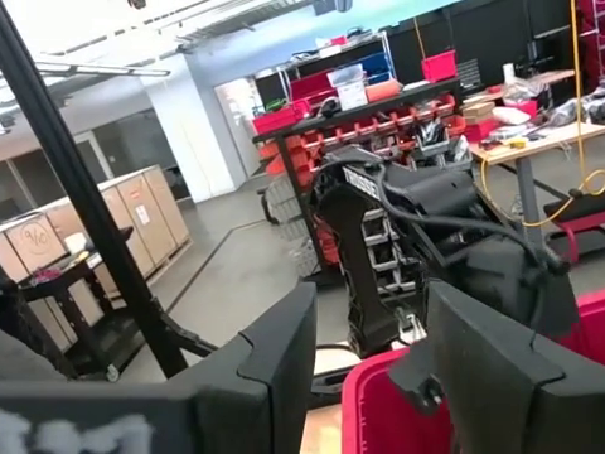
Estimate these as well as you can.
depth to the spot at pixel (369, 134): 2.20 m
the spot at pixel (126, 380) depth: 2.88 m
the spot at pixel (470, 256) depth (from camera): 0.31 m
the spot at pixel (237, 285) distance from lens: 3.67 m
